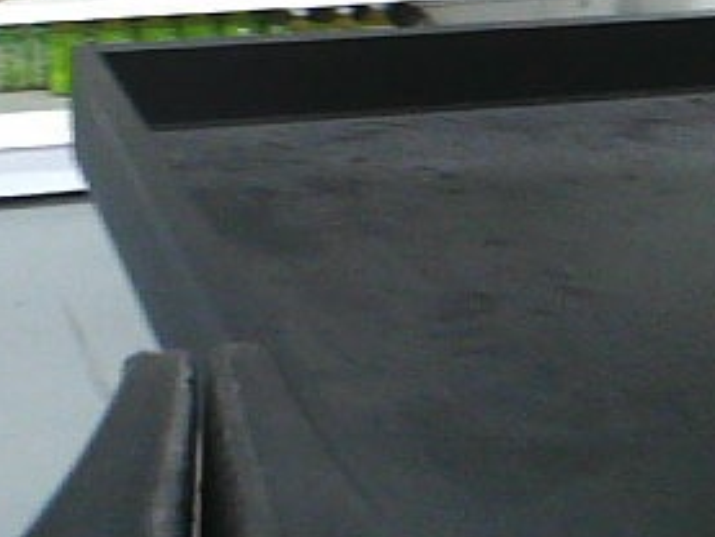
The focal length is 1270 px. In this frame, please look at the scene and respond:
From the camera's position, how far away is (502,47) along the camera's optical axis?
115.4 centimetres

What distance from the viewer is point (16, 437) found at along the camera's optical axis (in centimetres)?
182.6

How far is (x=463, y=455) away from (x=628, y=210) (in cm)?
36.1

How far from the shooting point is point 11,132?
2.567 m

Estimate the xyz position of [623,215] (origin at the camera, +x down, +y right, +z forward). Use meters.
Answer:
(-0.039, 0.186, 0.940)

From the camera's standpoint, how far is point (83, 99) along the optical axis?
960 mm

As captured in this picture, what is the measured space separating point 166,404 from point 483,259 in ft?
2.494

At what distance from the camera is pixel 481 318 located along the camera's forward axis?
2.565ft

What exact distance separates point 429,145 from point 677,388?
1.269 feet

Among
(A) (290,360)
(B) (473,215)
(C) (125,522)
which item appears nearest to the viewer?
(C) (125,522)

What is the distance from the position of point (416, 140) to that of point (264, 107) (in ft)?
0.443

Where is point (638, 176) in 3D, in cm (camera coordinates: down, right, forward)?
(-7.2, 21.2, 101.2)

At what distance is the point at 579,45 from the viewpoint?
118.0cm

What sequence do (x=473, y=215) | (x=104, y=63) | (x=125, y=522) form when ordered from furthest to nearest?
(x=104, y=63), (x=473, y=215), (x=125, y=522)

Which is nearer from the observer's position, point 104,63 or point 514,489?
point 514,489

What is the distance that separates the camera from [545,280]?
2.740 ft

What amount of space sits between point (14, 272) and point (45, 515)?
2318mm

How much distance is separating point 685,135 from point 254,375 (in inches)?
41.16

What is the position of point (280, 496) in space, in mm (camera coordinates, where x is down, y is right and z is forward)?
(16, -6, 92)

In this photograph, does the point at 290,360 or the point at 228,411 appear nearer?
the point at 228,411

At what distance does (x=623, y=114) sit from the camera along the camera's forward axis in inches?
45.50

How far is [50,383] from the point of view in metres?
1.971

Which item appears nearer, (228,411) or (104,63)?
(228,411)
